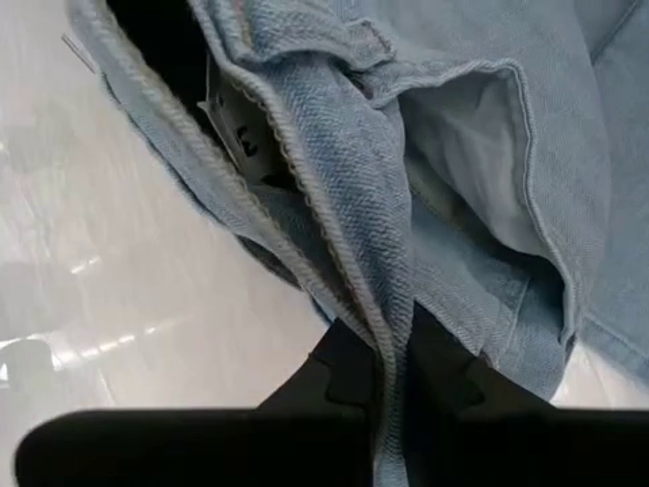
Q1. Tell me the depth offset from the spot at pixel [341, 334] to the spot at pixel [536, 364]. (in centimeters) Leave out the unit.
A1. 9.1

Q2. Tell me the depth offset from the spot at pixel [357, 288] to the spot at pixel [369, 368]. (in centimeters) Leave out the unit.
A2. -2.0

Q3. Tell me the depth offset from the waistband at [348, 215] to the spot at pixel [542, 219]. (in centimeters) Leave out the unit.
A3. 8.0

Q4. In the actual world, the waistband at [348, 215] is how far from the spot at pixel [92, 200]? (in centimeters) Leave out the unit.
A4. 27.0

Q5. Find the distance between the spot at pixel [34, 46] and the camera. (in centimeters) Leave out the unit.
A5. 30.4

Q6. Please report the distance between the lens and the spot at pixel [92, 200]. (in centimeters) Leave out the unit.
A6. 30.4

